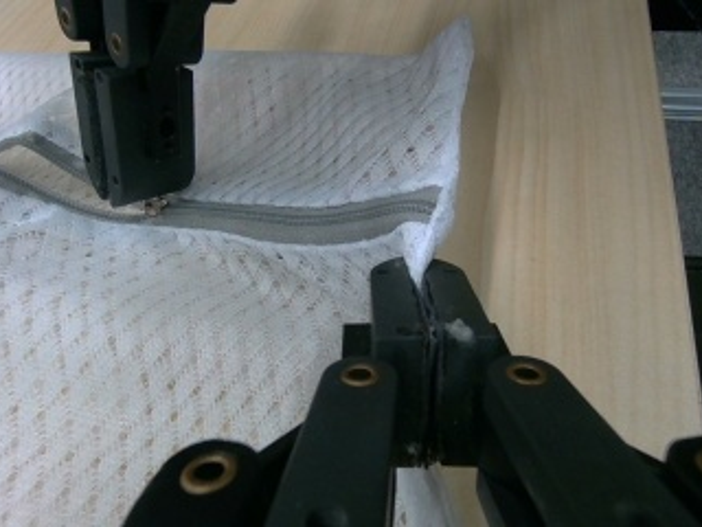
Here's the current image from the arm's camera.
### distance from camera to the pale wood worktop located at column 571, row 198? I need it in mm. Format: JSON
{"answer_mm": 145}

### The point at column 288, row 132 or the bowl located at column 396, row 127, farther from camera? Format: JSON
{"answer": null}

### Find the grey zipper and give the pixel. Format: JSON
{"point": [330, 216]}

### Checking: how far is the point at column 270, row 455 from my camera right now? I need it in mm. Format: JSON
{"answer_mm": 63}

